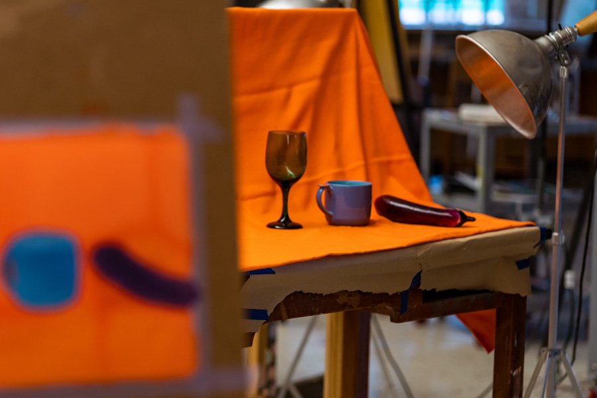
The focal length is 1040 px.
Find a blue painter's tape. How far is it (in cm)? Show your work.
Location: (406, 294)
Endpoints: (400, 314), (419, 270)
Size in pixels = sqrt((419 - 400)**2 + (314 - 270)**2) = 48 px
Actual size ~ 8.4 cm
Depth = focal length * actual size / size in pixels = 1040 * 8.4 / 48 = 182.0 cm
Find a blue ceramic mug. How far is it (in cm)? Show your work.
Location: (345, 201)
Endpoints: (317, 195), (370, 207)
Size in pixels = sqrt((370 - 317)**2 + (207 - 195)**2) = 54 px
Actual size ~ 10.5 cm
Depth = focal length * actual size / size in pixels = 1040 * 10.5 / 54 = 202.2 cm
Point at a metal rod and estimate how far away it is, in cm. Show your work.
Location: (557, 220)
Endpoints: (551, 347), (563, 65)
Size in pixels = sqrt((563 - 551)**2 + (347 - 65)**2) = 282 px
Actual size ~ 54.3 cm
Depth = focal length * actual size / size in pixels = 1040 * 54.3 / 282 = 200.3 cm
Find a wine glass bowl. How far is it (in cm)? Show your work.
Location: (285, 167)
Endpoints: (284, 228), (286, 130)
Size in pixels = sqrt((286 - 284)**2 + (228 - 130)**2) = 98 px
Actual size ~ 18.9 cm
Depth = focal length * actual size / size in pixels = 1040 * 18.9 / 98 = 200.6 cm
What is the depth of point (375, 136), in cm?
232.9
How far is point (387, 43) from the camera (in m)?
2.57
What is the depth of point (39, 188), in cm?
120.6
